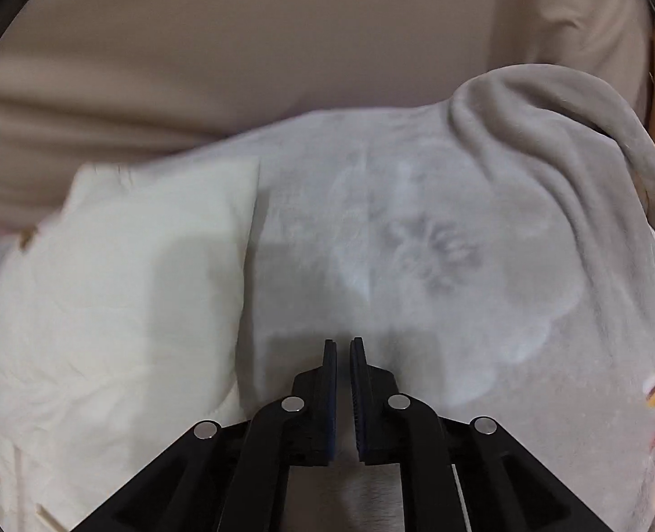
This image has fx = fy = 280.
Which is the closer of the two, the spot at (272,249) or the spot at (345,329)?
a: the spot at (272,249)
b: the spot at (345,329)
b

Which is the closer of the two, the spot at (203,82) or the blanket @ (429,247)?
a: the spot at (203,82)
b: the blanket @ (429,247)
b

Which is the closer of the two, the spot at (550,320) or the spot at (524,443)?
a: the spot at (524,443)
b: the spot at (550,320)
a

What distance separates the spot at (526,109) from the camera?
a: 4.0 in
b: 6.8 in
c: 2.3 in
d: 1.4 in
b

The spot at (444,193) is how far from the camera?
a: 27.2 in
b: 3.8 in
c: 7.4 in
d: 14.1 in
c

how far the spot at (550,320) from the blanket @ (429,247)
a: 6.8 in
b: 2.1 in
c: 1.2 in
d: 3.8 in
d

How far would I have to move to get from the spot at (203,82) to the spot at (524,443) in a straight line?
a: 5.9 in
b: 25.2 in
c: 15.6 in
d: 9.6 in
c

